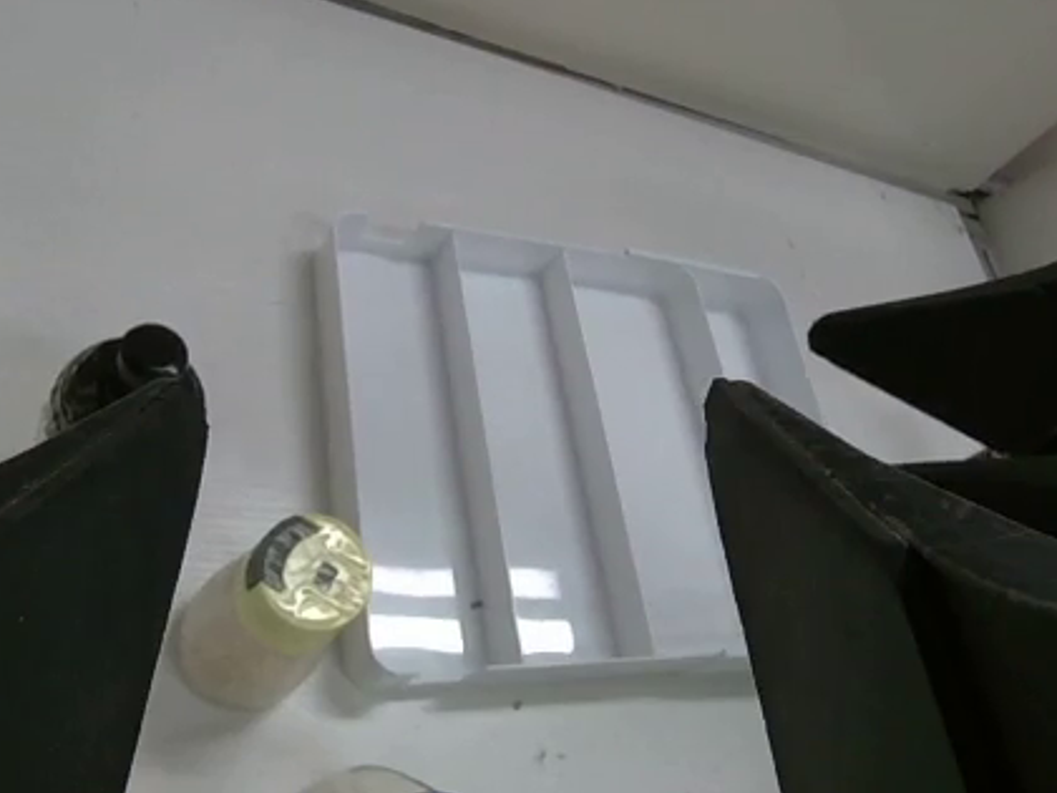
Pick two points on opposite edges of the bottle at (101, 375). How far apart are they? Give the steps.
Physical span: about 5.6 cm
Opposite edges: (48, 402), (179, 338)
Span in pixels = sqrt((179 - 48)^2 + (402 - 338)^2) = 146 px
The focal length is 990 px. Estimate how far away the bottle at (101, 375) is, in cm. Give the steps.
Distance = focal length * physical span / span in pixels = 990 * 5.6 / 146 = 38.0 cm
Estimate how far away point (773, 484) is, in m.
0.11
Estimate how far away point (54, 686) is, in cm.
9.8
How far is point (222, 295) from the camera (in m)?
0.55
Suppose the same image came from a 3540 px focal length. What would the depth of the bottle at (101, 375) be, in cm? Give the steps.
Distance = focal length * physical span / span in pixels = 3540 * 5.6 / 146 = 135.8 cm
